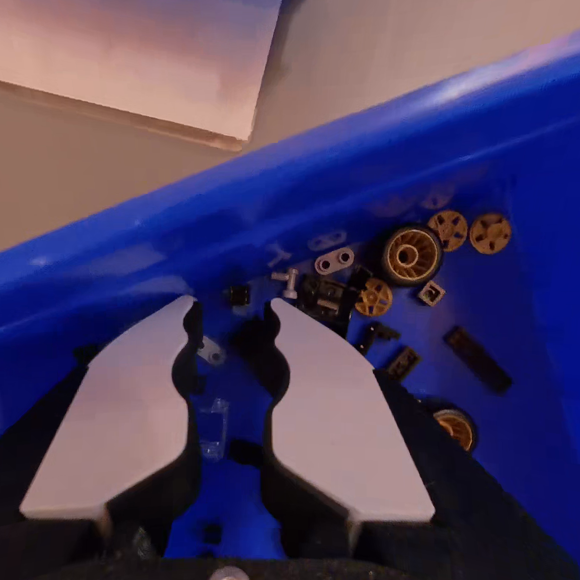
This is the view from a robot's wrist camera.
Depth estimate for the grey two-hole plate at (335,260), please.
The camera is 6.1 inches from the grey two-hole plate at (335,260).
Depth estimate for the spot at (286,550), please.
The camera is 6.0 inches from the spot at (286,550).
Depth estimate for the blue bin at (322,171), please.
The camera is 2.4 inches from the blue bin at (322,171).
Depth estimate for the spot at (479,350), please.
The camera is 6.4 inches from the spot at (479,350).
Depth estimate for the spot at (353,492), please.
The camera is 2.5 inches from the spot at (353,492).
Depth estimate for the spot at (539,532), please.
The camera is 2.5 inches from the spot at (539,532).
